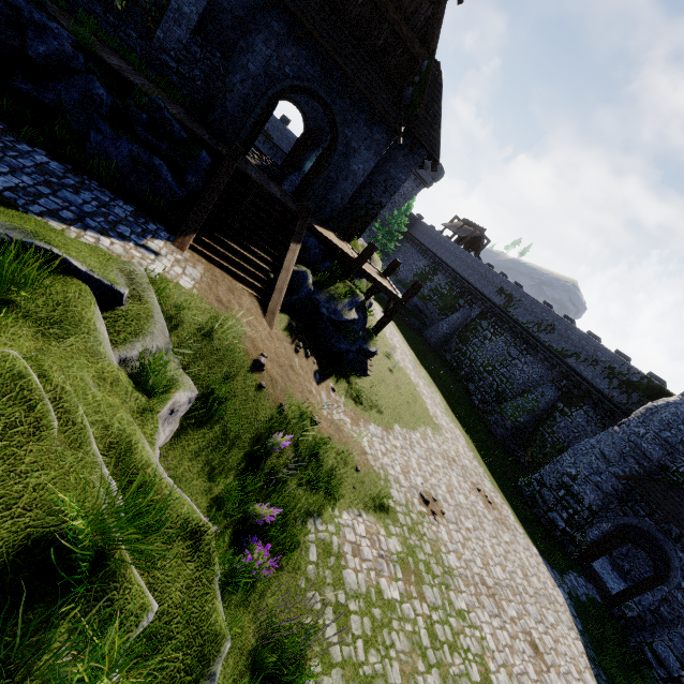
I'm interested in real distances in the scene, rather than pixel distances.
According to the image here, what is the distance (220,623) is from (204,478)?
3071 millimetres

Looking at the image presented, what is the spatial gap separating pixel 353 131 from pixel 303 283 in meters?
7.19

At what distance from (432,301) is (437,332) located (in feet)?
22.6

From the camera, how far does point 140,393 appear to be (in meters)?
4.95

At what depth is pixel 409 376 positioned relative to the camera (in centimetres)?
2229

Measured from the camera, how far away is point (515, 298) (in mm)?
33389

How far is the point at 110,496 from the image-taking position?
10.8 feet

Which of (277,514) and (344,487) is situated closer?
(277,514)

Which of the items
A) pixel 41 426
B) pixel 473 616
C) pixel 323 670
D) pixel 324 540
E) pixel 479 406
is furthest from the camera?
pixel 479 406

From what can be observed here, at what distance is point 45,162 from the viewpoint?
25.2ft

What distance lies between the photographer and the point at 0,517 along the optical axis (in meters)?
2.62

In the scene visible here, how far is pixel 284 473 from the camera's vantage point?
816 cm

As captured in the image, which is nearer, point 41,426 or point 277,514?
point 41,426

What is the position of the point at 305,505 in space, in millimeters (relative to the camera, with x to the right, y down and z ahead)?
(-870, 3892, 8155)

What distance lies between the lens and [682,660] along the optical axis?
559 inches

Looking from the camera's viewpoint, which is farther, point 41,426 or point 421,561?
point 421,561

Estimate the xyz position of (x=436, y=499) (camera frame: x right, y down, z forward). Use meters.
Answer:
(3.51, 5.79, 12.62)

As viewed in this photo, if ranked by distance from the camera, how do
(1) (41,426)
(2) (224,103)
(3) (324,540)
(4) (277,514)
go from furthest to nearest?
(2) (224,103) > (3) (324,540) > (4) (277,514) > (1) (41,426)

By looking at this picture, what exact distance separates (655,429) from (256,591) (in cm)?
2218

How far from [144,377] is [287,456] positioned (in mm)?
4306

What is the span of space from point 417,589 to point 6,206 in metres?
11.8

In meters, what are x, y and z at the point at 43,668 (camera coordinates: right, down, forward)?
(-2.07, 2.27, 2.39)

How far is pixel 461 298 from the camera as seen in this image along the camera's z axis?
3977 cm
